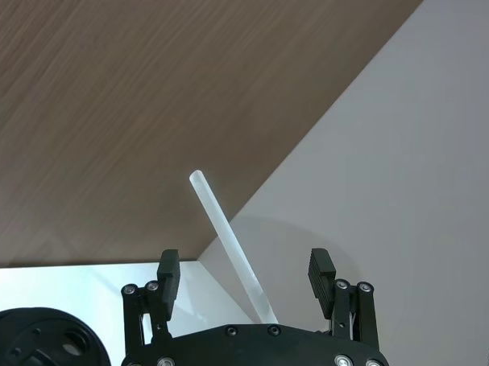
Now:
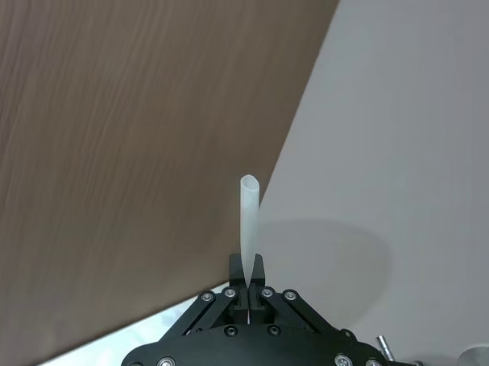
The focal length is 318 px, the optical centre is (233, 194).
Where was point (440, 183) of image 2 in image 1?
[428, 231]
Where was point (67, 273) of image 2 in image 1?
[65, 179]
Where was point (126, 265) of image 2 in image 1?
[120, 200]
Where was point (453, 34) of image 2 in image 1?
[485, 102]
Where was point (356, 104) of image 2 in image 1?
[376, 134]
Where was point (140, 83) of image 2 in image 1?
[218, 15]
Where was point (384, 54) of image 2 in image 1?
[418, 97]
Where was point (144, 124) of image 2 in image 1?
[202, 59]
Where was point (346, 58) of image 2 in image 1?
[382, 88]
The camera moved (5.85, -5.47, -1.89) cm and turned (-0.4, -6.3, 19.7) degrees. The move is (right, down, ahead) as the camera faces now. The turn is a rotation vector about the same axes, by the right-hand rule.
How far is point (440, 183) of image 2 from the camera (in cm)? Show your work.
Same point in image 1: (428, 231)
Lens distortion: small
Corrected for the turn = (428, 231) rotated by (0.4, 6.3, -19.7) degrees = (480, 152)
Shift in x = 480 - 440 = 40 px
Pixels from centre = 480 - 233 = 247 px
Depth = (focal length * move right - pixels from centre * move ahead) / shift = (318 * 5.85 - 247 * (-1.89)) / 40 = (1860.3 - (-466.83)) / 40 = 2327.13 / 40 = 58.2 cm
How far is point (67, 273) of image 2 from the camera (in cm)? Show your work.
Same point in image 1: (65, 179)
Lens distortion: small
Corrected for the turn = (65, 179) rotated by (0.4, 6.3, -19.7) degrees = (111, 227)
Shift in y = 227 - 273 = -46 px
Pixels from centre = 227 - 194 = 33 px
Depth = (focal length * move down - pixels from centre * move ahead) / shift = (318 * (-5.47) - 33 * (-1.89)) / (-46) = (-1739.46 - (-62.37)) / (-46) = -1677.09 / (-46) = 36.5 cm
